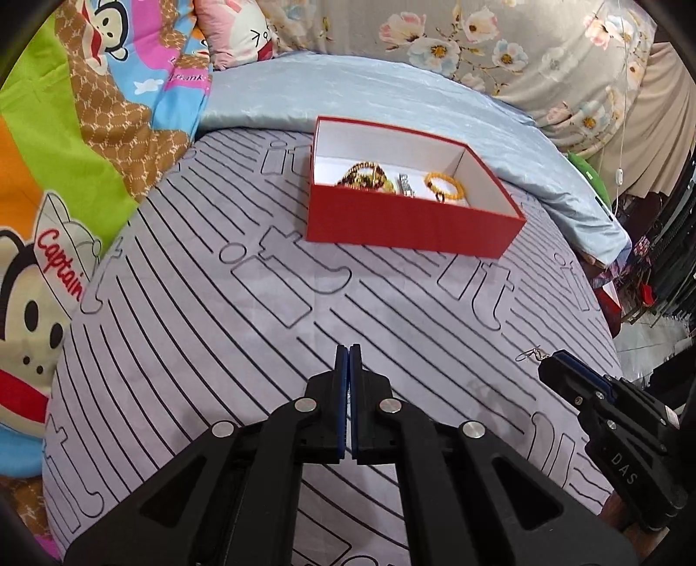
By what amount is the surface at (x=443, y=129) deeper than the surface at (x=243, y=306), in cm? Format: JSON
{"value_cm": 24.8}
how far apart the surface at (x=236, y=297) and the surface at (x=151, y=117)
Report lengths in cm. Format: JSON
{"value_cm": 37.7}
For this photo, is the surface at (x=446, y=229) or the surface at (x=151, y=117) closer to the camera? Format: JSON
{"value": "surface at (x=446, y=229)"}
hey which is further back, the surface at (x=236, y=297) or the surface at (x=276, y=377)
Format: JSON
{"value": "surface at (x=236, y=297)"}
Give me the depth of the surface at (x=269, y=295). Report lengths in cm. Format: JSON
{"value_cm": 21.0}
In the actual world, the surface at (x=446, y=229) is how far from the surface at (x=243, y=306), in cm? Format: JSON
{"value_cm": 19.6}
